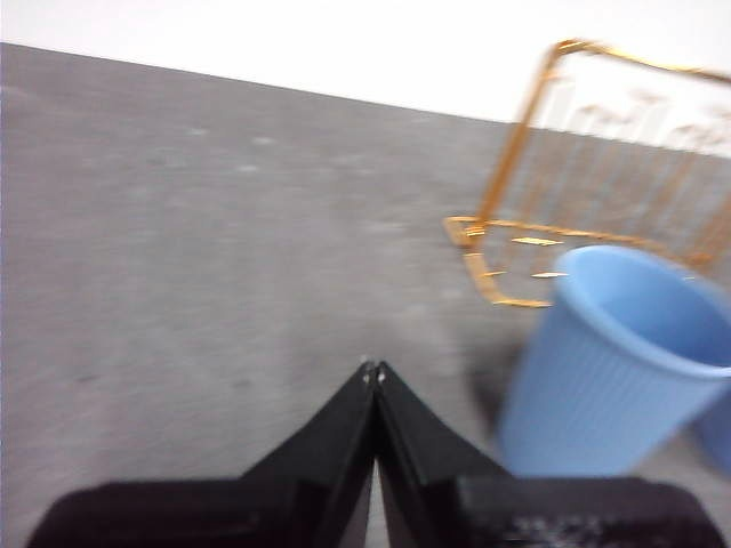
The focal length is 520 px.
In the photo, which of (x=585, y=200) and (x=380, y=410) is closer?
(x=380, y=410)

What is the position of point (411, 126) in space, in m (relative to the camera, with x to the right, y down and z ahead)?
(0.049, -0.195, 0.679)

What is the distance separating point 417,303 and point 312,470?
0.29 meters

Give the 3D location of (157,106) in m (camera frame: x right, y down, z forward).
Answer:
(-0.223, -0.173, 0.536)

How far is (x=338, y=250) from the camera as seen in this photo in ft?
1.30

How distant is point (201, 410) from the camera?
251 mm

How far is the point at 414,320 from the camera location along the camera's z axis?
0.35 metres

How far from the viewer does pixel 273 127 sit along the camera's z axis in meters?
0.57

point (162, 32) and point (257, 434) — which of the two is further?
point (162, 32)

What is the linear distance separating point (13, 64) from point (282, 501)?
65.6 centimetres

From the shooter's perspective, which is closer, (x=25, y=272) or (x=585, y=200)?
(x=25, y=272)

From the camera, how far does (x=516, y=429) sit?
260mm

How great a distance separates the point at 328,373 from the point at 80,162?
279mm

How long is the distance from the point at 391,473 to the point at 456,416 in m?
0.20

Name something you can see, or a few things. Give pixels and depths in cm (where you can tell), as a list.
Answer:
- rack (595, 171)
- blue cup (618, 364): 19.9 cm

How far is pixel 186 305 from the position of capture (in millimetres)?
308

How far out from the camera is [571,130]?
840mm

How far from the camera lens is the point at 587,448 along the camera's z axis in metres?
0.23
